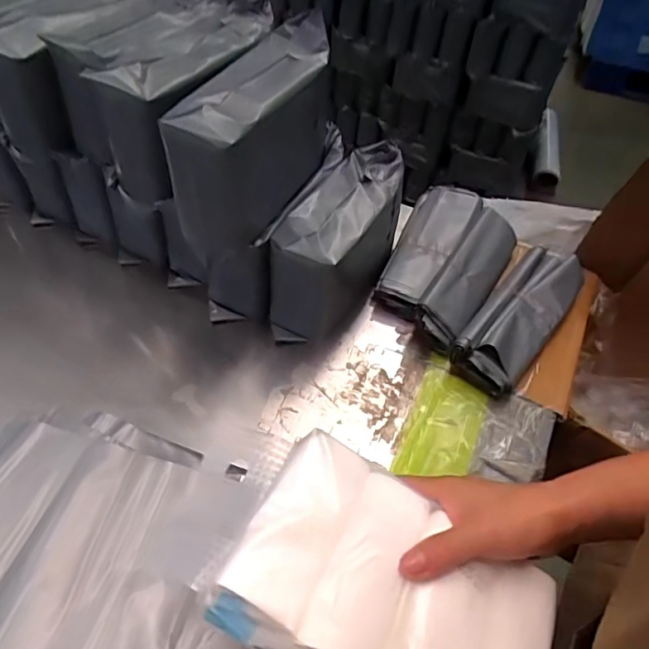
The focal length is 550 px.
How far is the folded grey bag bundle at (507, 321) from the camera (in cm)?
60.6
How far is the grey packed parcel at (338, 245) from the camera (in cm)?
60.1
